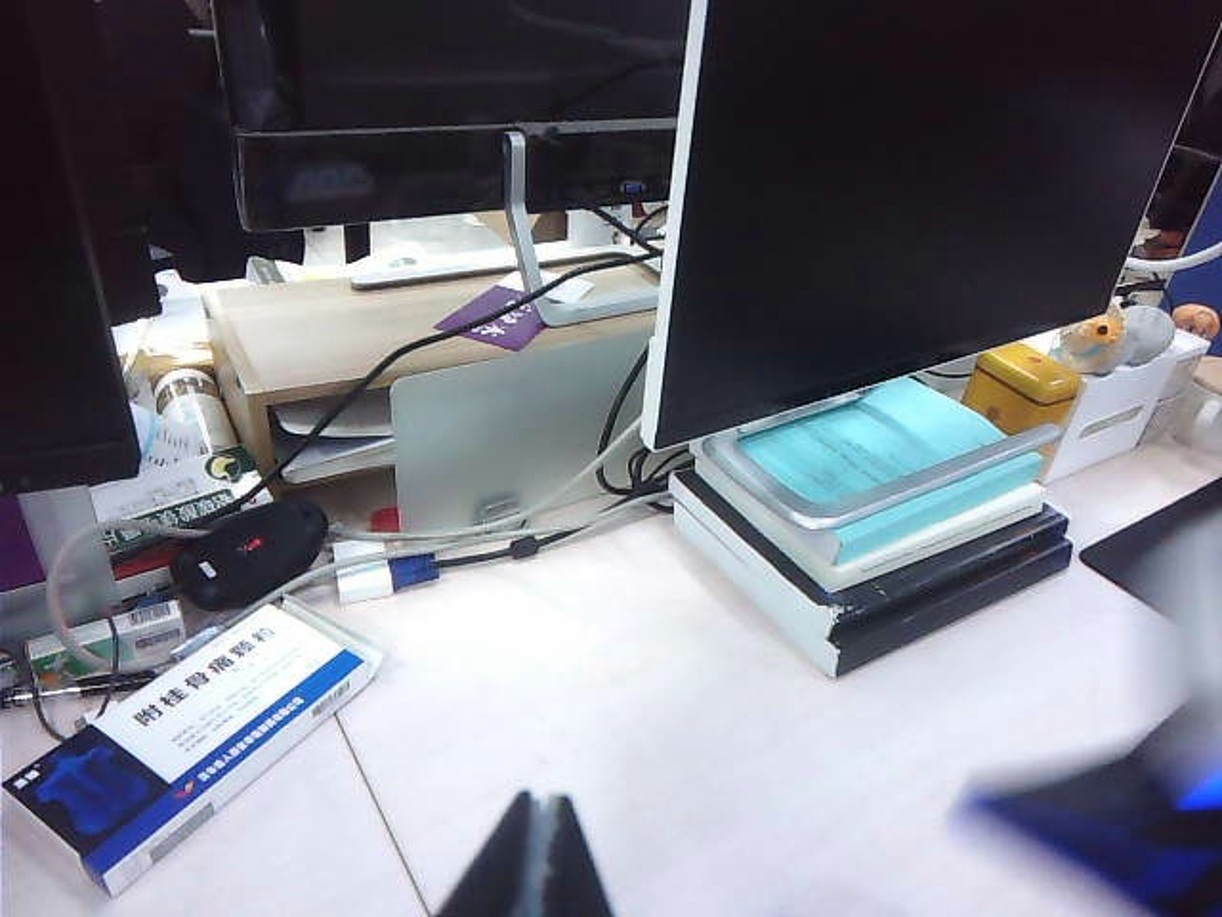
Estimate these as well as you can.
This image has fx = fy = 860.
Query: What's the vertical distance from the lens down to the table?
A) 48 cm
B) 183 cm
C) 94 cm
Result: A
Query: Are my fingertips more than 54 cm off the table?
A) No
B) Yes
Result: A
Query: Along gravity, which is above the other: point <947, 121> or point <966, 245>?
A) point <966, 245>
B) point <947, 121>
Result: B
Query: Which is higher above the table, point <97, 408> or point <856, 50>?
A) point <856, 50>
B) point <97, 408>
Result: A
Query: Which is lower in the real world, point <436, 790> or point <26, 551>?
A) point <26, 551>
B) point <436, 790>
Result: B
